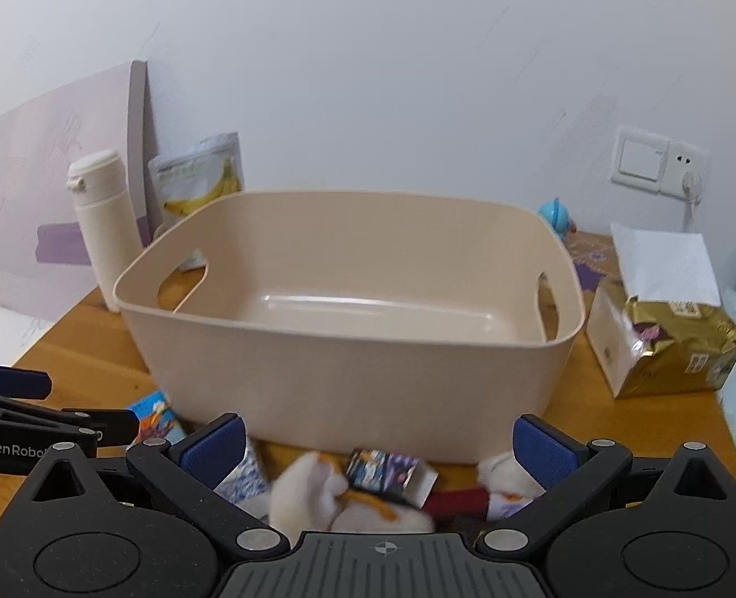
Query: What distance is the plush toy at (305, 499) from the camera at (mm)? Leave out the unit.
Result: 194
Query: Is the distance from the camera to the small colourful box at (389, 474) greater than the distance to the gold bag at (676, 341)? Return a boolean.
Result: False
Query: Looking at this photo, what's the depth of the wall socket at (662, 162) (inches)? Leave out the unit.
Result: 19.2
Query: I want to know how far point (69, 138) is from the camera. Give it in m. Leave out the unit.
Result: 0.617
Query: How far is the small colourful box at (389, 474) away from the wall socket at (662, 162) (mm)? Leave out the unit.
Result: 587
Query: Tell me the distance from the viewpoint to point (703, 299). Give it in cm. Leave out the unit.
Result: 29.2
